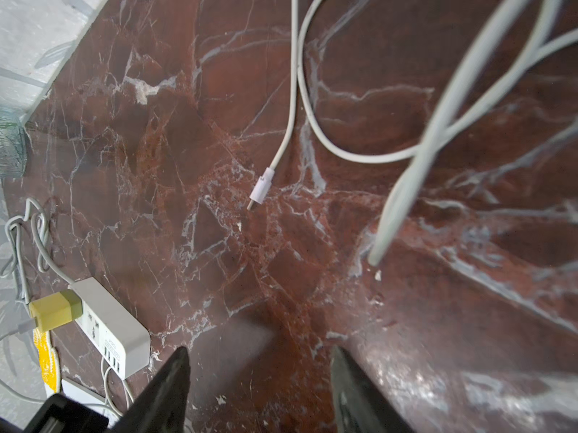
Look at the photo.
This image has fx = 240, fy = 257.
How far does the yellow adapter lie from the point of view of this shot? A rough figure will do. I'd estimate 30 centimetres.
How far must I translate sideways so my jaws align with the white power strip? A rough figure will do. That's 18 centimetres left.
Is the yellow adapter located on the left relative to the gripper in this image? Yes.
